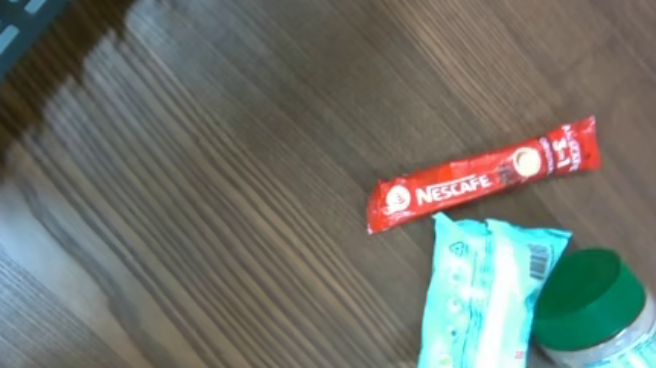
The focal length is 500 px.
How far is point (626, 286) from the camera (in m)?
0.27
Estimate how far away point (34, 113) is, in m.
0.29
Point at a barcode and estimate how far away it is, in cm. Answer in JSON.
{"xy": [539, 251], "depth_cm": 29.4}
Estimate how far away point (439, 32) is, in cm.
30.6
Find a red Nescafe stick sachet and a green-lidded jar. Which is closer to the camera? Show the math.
Red Nescafe stick sachet: pixel (431, 190), depth ~ 30.6 cm
Green-lidded jar: pixel (606, 335), depth ~ 26.9 cm
Depths: 26.9 < 30.6
Answer: green-lidded jar
